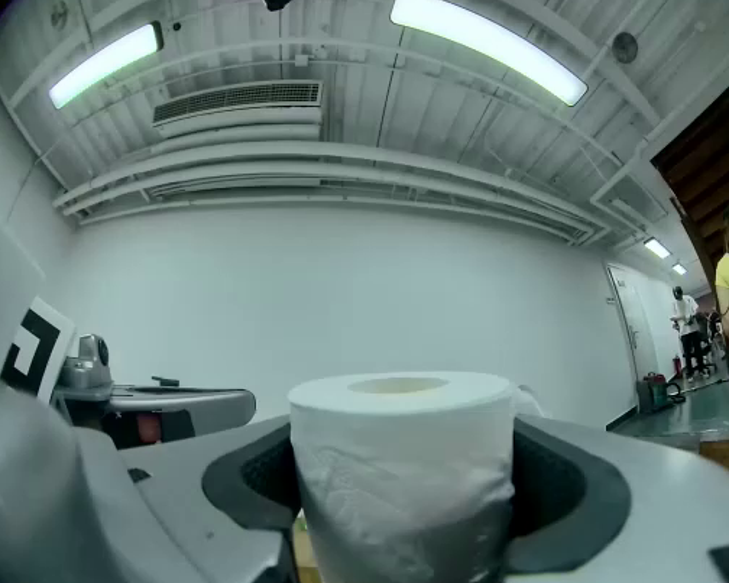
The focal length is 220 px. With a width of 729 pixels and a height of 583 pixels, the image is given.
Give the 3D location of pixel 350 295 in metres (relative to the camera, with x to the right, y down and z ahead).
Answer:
(-0.096, 0.030, 1.525)

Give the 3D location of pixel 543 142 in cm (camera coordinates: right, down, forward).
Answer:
(153.8, -140.6, 137.3)

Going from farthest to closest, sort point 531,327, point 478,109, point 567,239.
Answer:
point 567,239 > point 531,327 > point 478,109

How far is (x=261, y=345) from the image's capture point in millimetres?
1331

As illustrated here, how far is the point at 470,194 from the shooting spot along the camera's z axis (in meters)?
1.634

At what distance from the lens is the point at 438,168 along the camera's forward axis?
1449 mm

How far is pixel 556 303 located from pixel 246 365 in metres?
2.724

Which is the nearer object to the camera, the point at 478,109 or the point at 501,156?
the point at 478,109

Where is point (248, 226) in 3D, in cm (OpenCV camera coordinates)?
(-93.7, -52.1, 167.4)

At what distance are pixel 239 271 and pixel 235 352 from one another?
1.874ft

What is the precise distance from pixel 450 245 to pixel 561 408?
5.862 ft

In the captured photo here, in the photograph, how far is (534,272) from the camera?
5.955ft

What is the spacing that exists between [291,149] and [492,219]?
1978 millimetres

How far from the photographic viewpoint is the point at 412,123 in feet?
4.967

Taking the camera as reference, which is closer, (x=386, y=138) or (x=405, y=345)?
(x=405, y=345)

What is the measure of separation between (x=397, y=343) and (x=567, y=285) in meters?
2.127

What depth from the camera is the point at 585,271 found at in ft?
6.470

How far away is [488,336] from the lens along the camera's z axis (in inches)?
58.51

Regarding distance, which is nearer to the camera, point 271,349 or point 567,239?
point 271,349

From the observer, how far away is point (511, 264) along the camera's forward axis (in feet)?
5.950

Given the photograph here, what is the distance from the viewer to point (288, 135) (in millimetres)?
1370

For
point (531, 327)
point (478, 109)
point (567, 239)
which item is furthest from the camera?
point (567, 239)

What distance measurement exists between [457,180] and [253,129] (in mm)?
1687
